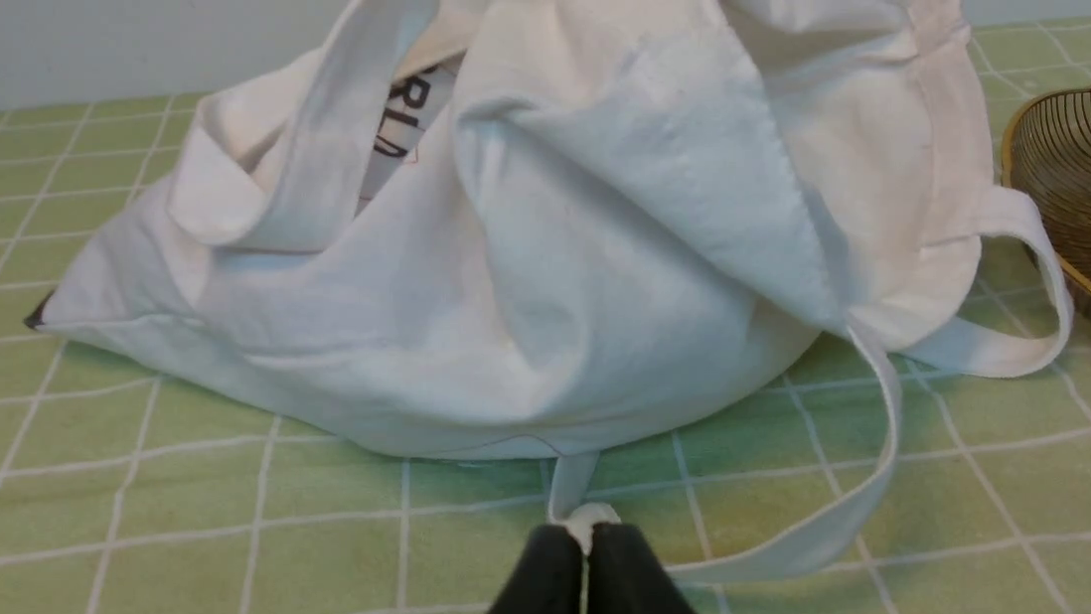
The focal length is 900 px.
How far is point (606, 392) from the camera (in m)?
0.25
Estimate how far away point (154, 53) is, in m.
0.52
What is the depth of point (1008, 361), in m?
0.35
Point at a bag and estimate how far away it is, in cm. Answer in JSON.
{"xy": [571, 297], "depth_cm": 23.2}
